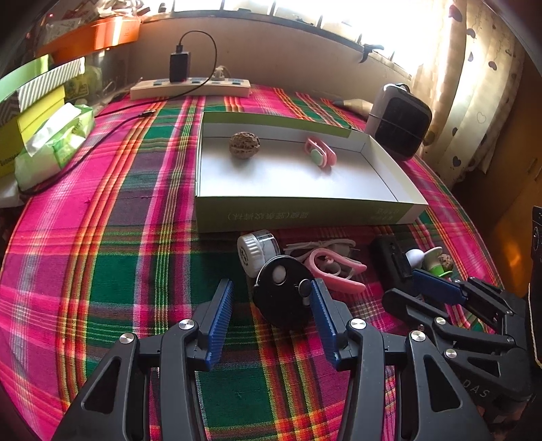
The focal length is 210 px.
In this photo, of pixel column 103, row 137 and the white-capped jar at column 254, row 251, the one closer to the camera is the white-capped jar at column 254, row 251.
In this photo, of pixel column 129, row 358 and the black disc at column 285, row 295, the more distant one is the black disc at column 285, row 295.
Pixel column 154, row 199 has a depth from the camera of 15.8 cm.
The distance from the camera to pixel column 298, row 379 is 10.1 cm.
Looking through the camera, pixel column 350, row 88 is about 53.0 cm away.
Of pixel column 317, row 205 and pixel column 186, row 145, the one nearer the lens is pixel column 317, row 205.
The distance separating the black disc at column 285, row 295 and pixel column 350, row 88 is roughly 69.8 cm.
